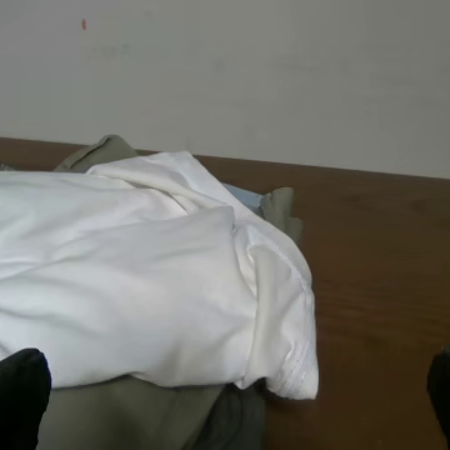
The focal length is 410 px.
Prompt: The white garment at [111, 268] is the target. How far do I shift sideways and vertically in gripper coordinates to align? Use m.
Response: left 0.068 metres, down 0.042 metres

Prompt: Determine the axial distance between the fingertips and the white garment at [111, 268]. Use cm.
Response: 11.1 centimetres

